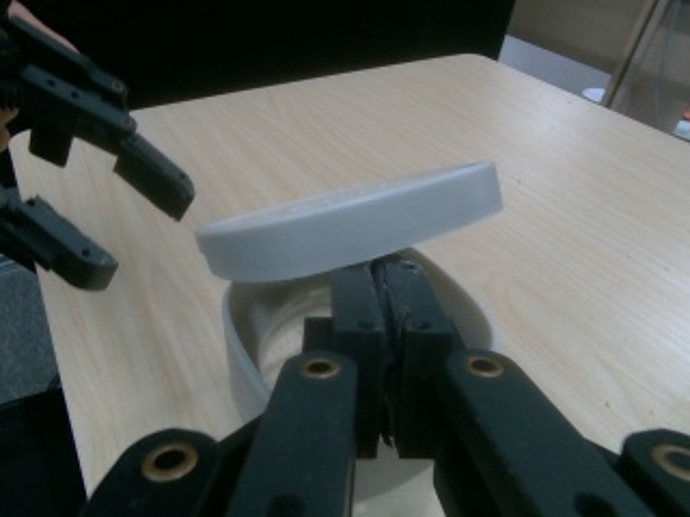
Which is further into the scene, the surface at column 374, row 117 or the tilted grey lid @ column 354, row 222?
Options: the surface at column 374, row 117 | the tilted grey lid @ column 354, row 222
the surface at column 374, row 117
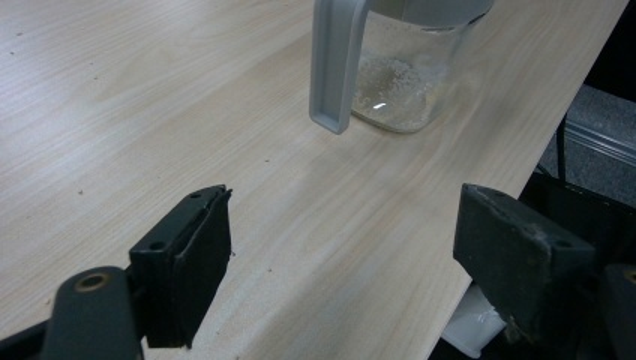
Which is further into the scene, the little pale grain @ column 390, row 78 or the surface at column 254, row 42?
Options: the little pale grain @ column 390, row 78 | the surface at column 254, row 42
the surface at column 254, row 42
